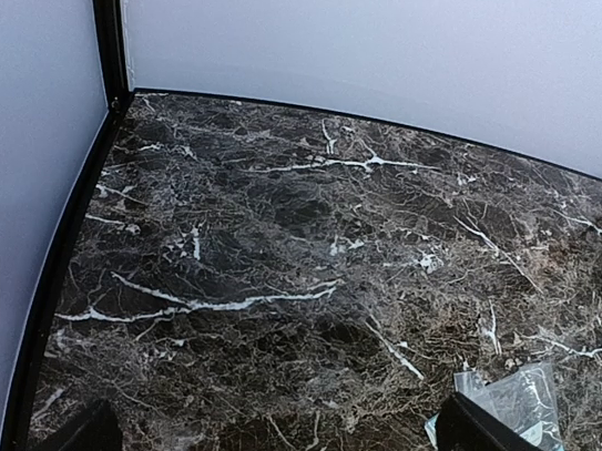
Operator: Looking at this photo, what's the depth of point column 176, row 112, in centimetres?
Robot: 49.4 centimetres
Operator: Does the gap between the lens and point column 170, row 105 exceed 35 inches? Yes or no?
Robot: No
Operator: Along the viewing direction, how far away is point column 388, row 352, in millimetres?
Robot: 361 millimetres
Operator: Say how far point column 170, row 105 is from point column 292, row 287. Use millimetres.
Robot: 315 millimetres
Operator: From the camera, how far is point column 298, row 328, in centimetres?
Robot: 35.7 centimetres
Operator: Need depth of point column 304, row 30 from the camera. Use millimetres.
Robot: 477 millimetres
